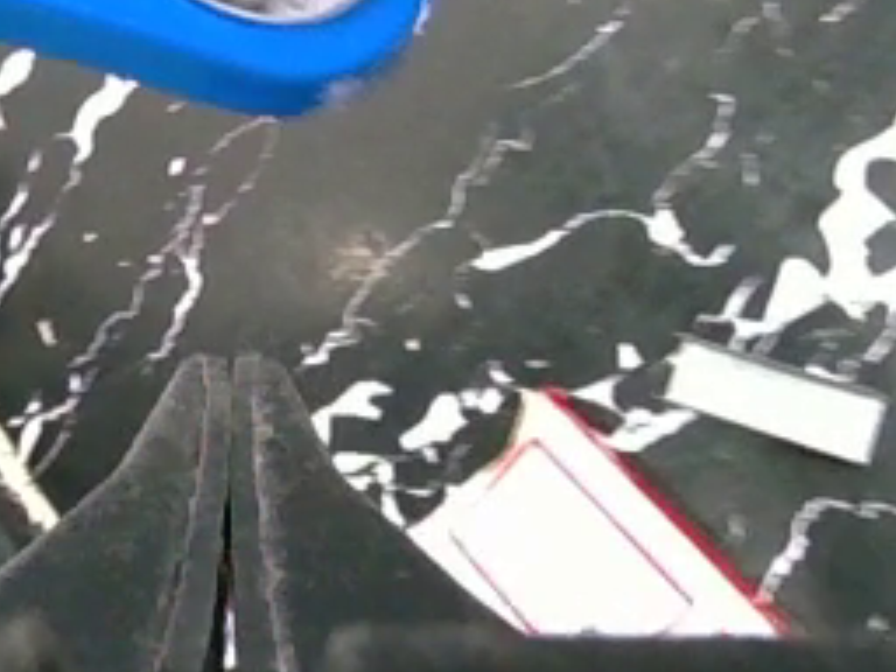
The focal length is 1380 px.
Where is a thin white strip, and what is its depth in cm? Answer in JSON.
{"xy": [778, 400], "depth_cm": 24.6}
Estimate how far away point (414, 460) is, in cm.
28.4
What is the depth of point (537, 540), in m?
0.254
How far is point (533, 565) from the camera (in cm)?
25.3
